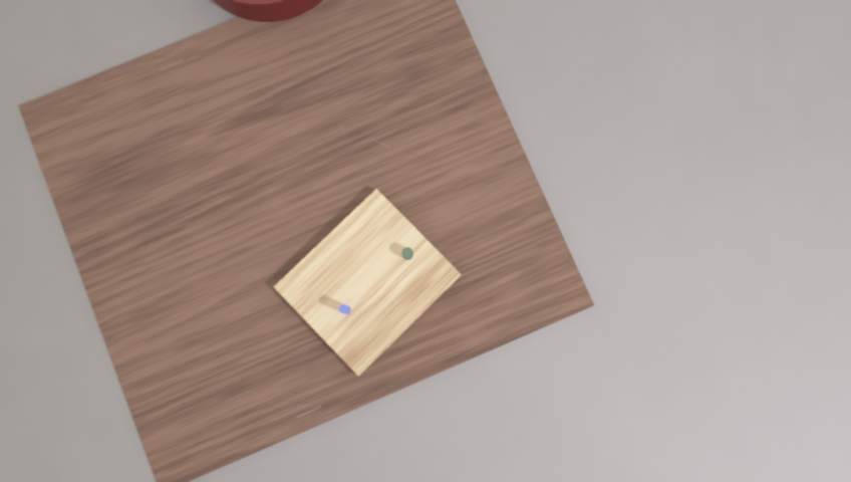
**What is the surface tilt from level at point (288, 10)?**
90°

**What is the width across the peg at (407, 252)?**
6 mm

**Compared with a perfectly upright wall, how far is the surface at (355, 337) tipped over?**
90°

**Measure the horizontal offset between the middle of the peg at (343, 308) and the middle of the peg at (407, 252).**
46 mm

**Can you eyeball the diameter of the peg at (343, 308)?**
5 mm

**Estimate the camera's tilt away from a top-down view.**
7°

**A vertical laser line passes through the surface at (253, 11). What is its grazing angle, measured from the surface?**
0°

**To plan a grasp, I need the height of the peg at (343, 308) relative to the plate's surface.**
16 mm

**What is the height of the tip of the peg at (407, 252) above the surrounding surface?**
10 mm

